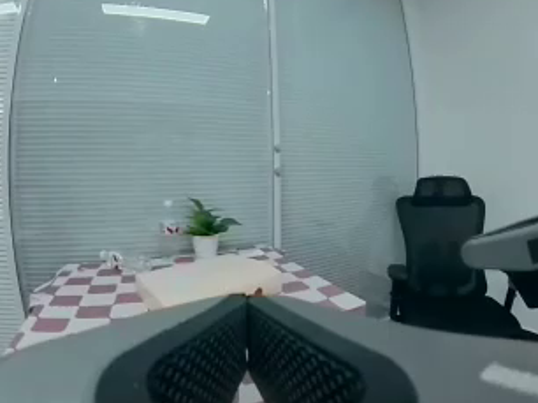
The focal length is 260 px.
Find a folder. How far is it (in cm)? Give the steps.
Pixel: (204, 280)
Endpoints: (137, 288), (279, 270)
Size in pixels = √((279 − 137)² + (288 − 270)²) = 143 px
Actual size ≈ 36.8 cm
Distance from the camera = focal length × actual size ÷ size in pixels = 260 × 36.8 ÷ 143 = 66.9 cm
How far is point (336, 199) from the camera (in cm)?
131.8
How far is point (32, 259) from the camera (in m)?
0.824
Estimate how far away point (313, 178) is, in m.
1.265
